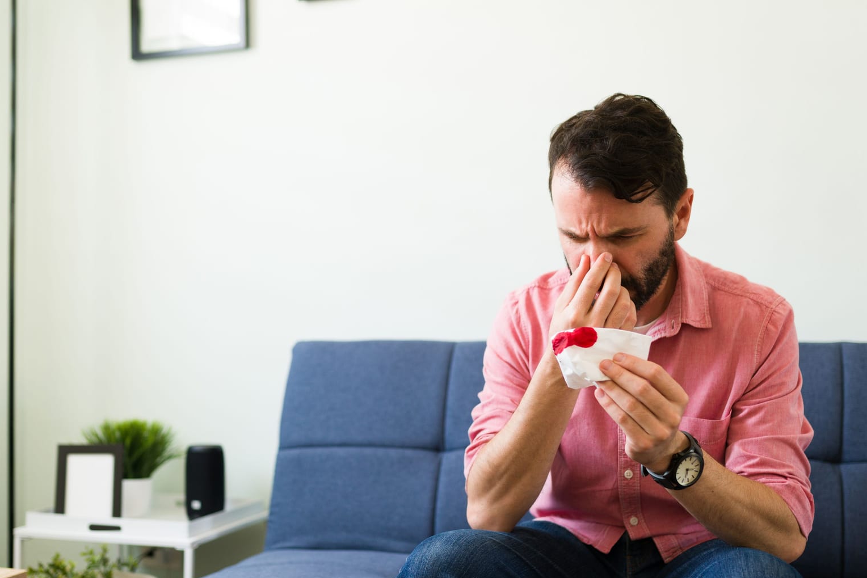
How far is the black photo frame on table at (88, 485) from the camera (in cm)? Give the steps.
Endpoints: (89, 444), (89, 517)
True size: about 18.0 cm
Size in pixels = 517 - 444 = 73 px
Focal length: about 860 px
Distance = focal length * true size / size in pixels = 860 * 18.0 / 73 = 212.1 cm
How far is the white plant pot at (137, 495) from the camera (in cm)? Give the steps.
Endpoints: (137, 478), (137, 517)
True size: about 9.6 cm
Size in pixels = 517 - 478 = 39 px
Distance = focal length * true size / size in pixels = 860 * 9.6 / 39 = 211.7 cm
